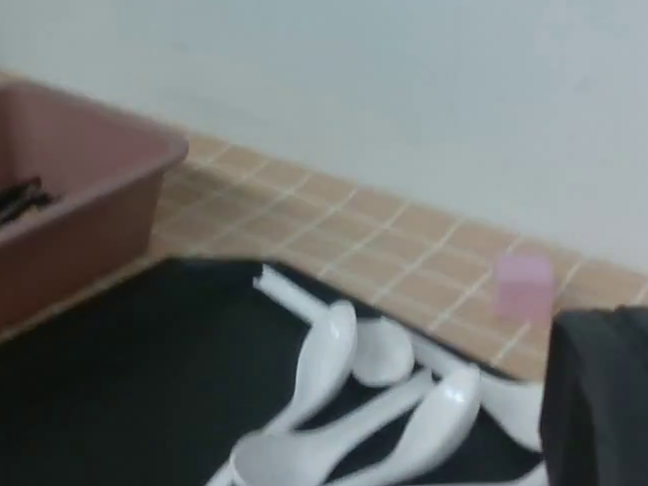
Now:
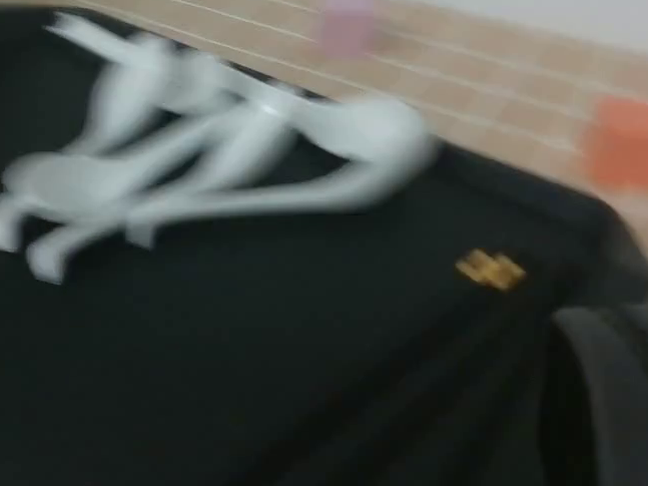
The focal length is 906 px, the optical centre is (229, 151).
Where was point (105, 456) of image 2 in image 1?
out of view
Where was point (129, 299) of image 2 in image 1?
out of view
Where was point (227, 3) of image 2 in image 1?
[412, 255]
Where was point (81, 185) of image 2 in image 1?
[284, 461]
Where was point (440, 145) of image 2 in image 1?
hidden
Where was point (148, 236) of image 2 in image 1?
out of view
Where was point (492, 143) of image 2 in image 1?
out of view
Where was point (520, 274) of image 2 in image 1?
out of view
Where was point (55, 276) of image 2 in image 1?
out of view
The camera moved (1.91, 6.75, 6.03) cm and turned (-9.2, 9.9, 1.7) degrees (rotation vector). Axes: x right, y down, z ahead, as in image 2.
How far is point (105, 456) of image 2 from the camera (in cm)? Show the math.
Same point in image 1: out of view, so can't triangulate
Estimated depth ≈ 32.5 cm
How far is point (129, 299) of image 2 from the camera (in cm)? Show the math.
Same point in image 1: out of view, so can't triangulate
Estimated depth ≈ 38.8 cm
